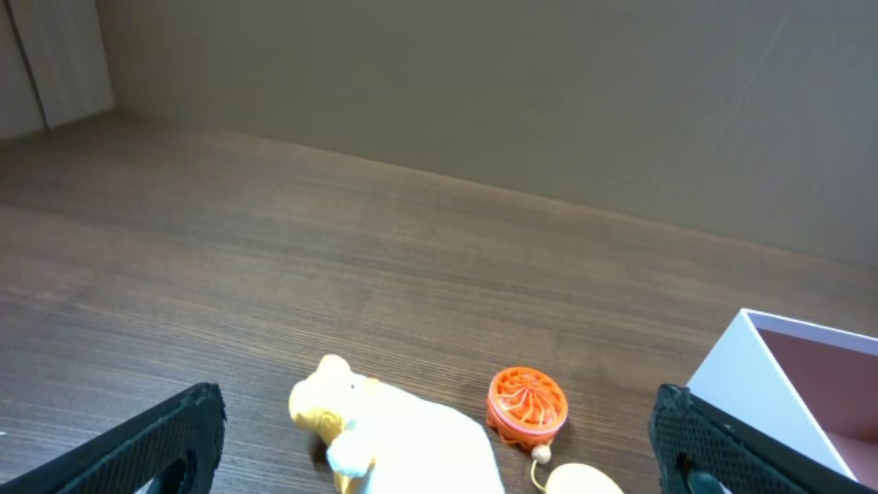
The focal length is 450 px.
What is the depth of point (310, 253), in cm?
42.5
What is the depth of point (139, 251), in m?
0.385
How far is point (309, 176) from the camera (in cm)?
55.8
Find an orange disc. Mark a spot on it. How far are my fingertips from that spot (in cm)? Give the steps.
Where the fingertips would meet: pixel (436, 405), depth ≈ 9.5 cm
Orange disc: pixel (528, 404), depth ≈ 28.5 cm
Forward = object depth - fingertip depth = 28.5 - 9.5 = 19.0 cm
Right of the fingertips ≈ 5.8 cm
Down from the fingertips ≈ 6.7 cm
Total distance = sqrt(forward^2 + right^2 + down^2) = sqrt(19.0^2 + 5.8^2 + 6.7^2) = 21.0 cm
